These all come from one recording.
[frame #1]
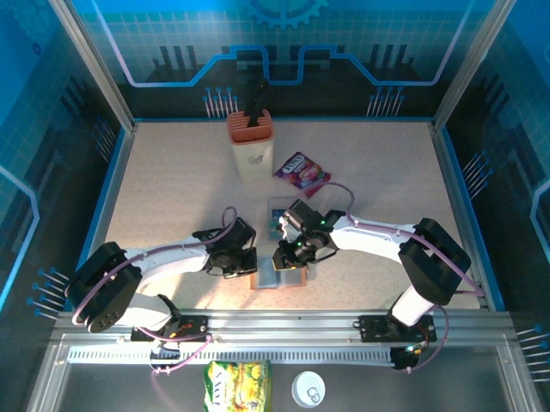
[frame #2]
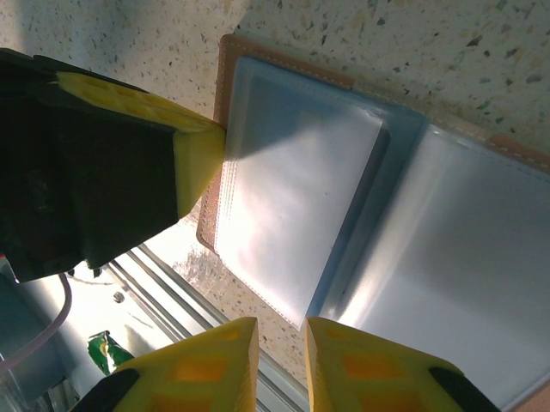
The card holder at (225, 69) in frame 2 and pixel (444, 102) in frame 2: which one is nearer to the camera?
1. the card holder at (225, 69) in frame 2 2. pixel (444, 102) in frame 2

2

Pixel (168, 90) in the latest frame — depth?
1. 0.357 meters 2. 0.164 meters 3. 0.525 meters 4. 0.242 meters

2

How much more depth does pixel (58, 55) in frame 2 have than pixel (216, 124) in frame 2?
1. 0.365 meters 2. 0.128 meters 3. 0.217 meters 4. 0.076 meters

4

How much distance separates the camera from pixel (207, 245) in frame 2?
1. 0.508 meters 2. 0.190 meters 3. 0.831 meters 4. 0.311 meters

2

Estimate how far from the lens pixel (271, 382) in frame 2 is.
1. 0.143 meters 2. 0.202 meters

2

